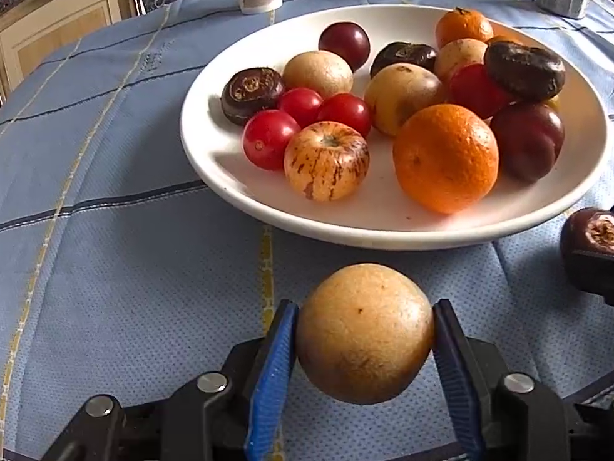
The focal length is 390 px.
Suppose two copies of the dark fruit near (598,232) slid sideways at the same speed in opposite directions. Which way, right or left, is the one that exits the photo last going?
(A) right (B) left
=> B
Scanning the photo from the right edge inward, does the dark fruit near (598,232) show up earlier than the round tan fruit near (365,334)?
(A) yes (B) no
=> A
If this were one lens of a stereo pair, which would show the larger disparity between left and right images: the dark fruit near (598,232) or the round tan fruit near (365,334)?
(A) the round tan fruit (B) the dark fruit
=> A
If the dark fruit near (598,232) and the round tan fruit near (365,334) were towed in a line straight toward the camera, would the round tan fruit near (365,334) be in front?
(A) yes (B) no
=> A
